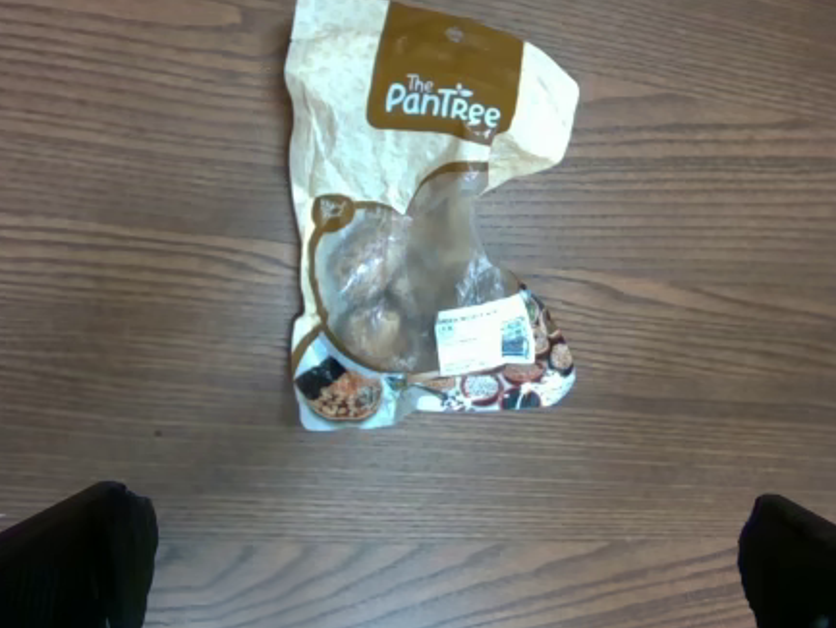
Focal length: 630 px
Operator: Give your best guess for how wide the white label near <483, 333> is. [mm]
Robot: about 31 millimeters
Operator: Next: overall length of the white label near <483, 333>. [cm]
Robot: about 4.7 centimeters
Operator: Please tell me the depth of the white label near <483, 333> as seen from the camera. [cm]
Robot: about 30.6 centimeters
